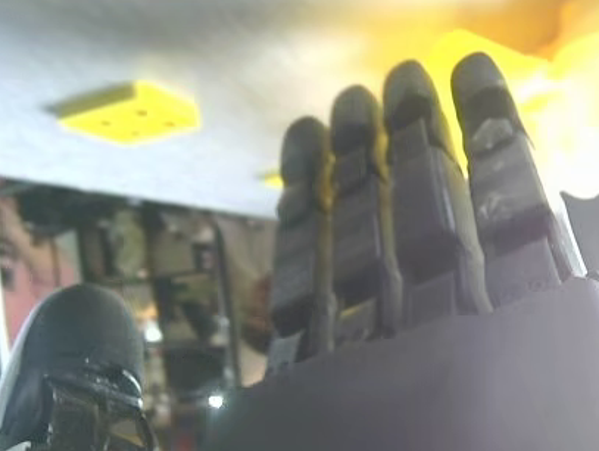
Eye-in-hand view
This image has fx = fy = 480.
(1) The spot at pixel <290, 2> or the spot at pixel <483, 25>, farther from camera?
Solution: the spot at pixel <483, 25>
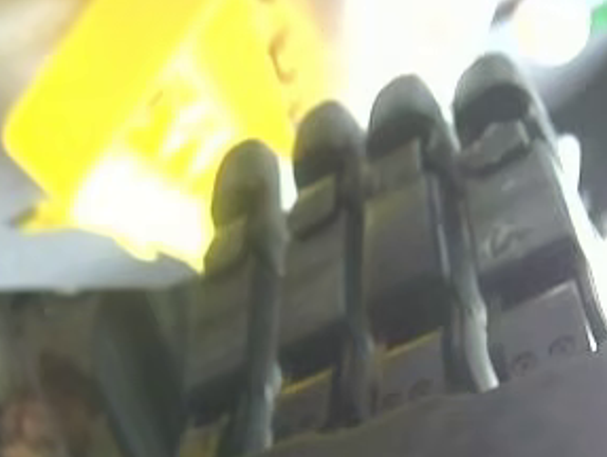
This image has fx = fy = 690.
(2) The spot at pixel <13, 252> or the spot at pixel <168, 20>, farther from camera?
Solution: the spot at pixel <13, 252>
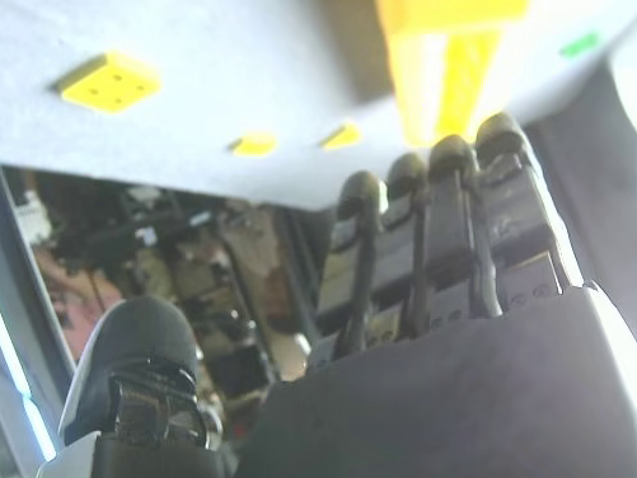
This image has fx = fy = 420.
(3) The spot at pixel <237, 134> or the spot at pixel <299, 150>, farther from camera?
Solution: the spot at pixel <299, 150>
